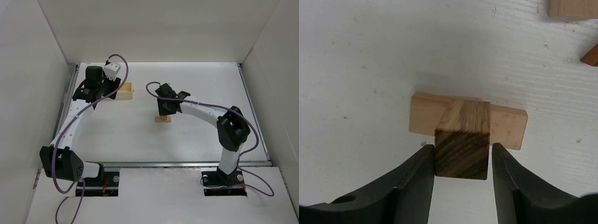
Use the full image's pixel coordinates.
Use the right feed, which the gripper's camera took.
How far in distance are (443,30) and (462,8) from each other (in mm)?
22

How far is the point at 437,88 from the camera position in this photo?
0.682 ft

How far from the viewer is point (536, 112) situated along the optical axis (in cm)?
20.0

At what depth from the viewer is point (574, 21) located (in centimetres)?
17.5

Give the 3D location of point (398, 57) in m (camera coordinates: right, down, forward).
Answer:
(-0.038, -0.042, 0.205)

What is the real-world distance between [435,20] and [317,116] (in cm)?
13.2

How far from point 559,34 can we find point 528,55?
1.02 inches

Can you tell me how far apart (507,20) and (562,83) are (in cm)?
6.3

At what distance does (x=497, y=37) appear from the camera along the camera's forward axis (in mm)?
188

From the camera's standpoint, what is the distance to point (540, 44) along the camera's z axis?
0.604ft

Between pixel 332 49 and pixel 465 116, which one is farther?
pixel 332 49

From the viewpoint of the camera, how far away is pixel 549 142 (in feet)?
0.68

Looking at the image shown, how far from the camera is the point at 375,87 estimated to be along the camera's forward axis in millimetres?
216

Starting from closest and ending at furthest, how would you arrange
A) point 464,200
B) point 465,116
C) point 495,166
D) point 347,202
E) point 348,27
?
point 347,202 → point 495,166 → point 465,116 → point 348,27 → point 464,200

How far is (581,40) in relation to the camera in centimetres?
17.8

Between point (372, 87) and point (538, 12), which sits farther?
point (372, 87)

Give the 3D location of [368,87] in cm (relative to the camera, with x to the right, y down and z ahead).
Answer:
(-6.5, -2.0, 21.7)
